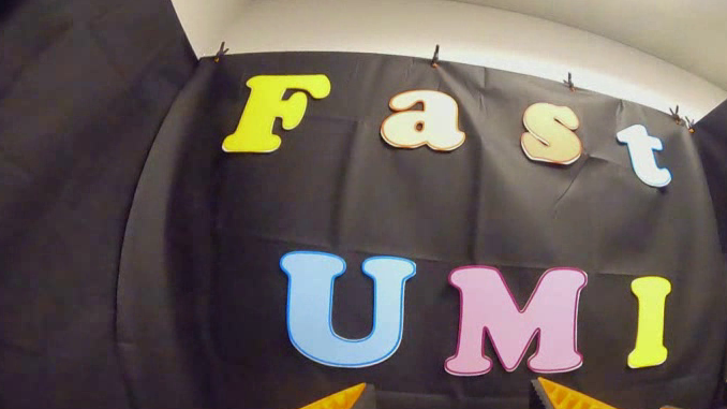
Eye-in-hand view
* **straight-line distance the spot at pixel (444, 12) to the spot at pixel (502, 173) (millimeters):** 1023
* **estimated depth of the spot at pixel (367, 119) (millimeters):** 950
* **camera range to the spot at pixel (502, 173) (millimeters):** 840
